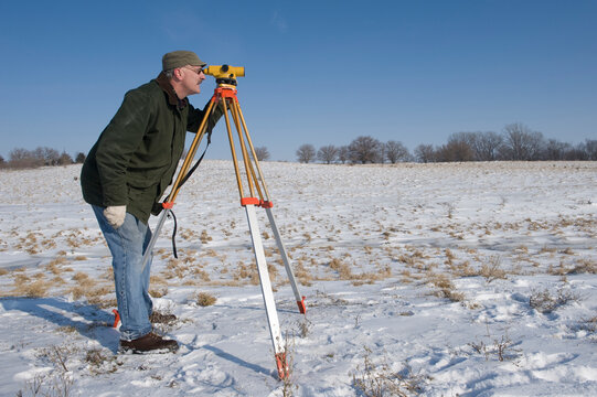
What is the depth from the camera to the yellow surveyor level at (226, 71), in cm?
292.0
